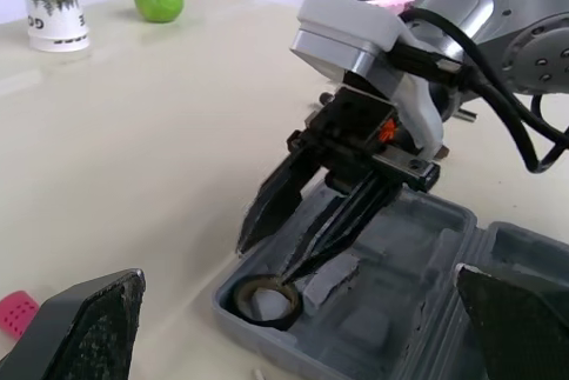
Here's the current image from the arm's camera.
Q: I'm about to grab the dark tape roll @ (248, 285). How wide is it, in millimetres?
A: 44 millimetres
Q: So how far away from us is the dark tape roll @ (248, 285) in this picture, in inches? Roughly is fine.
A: 11 inches
